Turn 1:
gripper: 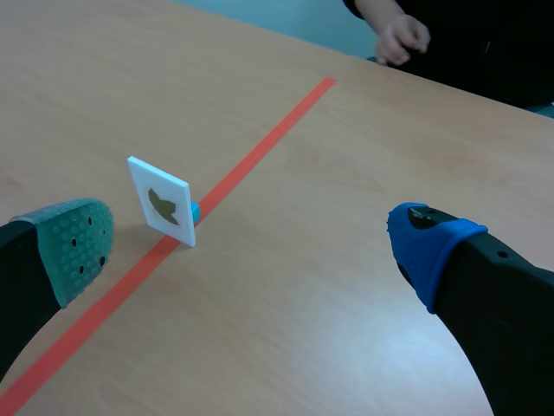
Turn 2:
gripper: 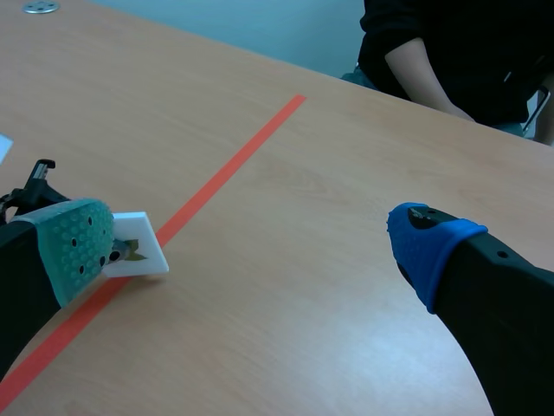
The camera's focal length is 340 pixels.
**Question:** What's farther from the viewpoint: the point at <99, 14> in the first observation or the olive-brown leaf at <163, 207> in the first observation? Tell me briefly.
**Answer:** I'd go with the point at <99, 14> in the first observation.

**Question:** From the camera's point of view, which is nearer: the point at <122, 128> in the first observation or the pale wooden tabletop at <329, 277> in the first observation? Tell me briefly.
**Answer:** The pale wooden tabletop at <329, 277> in the first observation, I think.

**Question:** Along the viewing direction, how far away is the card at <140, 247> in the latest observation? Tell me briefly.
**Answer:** Approximately 0.315m.

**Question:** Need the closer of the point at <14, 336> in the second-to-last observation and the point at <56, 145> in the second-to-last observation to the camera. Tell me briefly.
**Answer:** The point at <14, 336> in the second-to-last observation is nearer the lens.

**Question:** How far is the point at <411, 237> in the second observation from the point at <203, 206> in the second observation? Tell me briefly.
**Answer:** Just about 0.337m.

